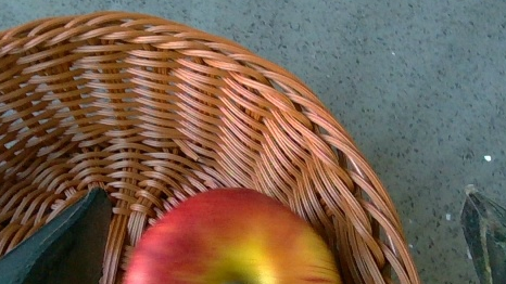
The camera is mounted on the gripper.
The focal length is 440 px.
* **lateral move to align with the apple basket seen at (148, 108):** 55 millimetres to the left
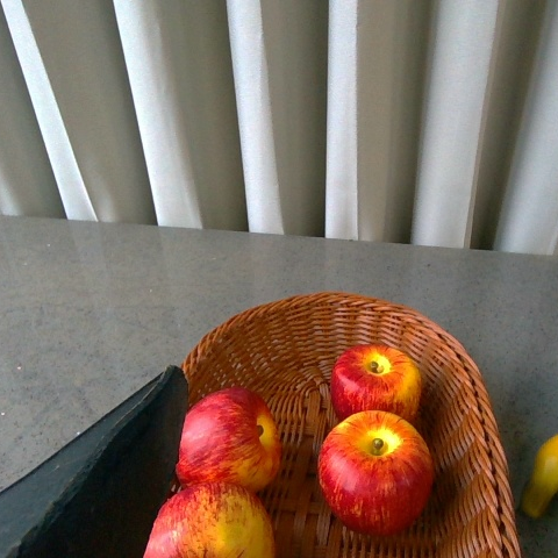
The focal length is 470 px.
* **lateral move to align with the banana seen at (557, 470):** 156 millimetres to the right
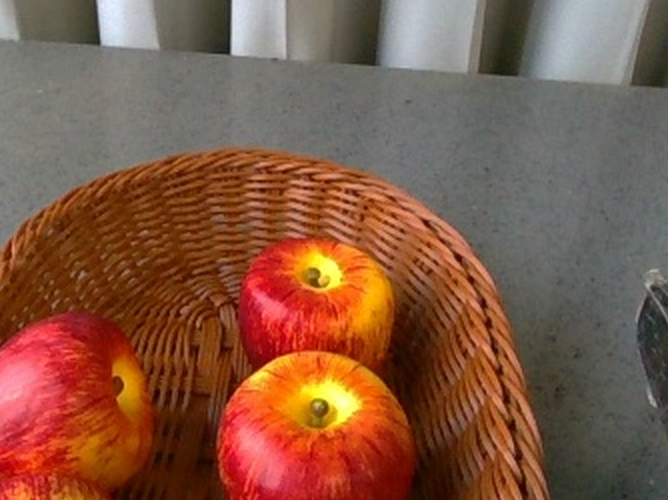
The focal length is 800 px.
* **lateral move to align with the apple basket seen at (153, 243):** 52 millimetres to the left
